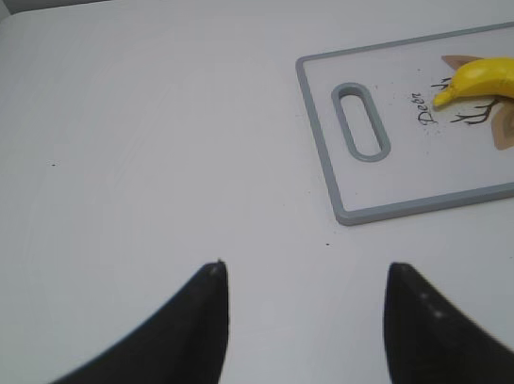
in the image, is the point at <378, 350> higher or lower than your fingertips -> lower
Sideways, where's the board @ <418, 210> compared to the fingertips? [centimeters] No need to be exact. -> right by 10 centimeters
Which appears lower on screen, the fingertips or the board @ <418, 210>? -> the fingertips
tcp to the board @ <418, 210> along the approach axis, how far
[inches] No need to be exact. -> 10 inches
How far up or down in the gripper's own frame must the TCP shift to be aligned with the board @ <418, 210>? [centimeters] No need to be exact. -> down by 9 centimeters
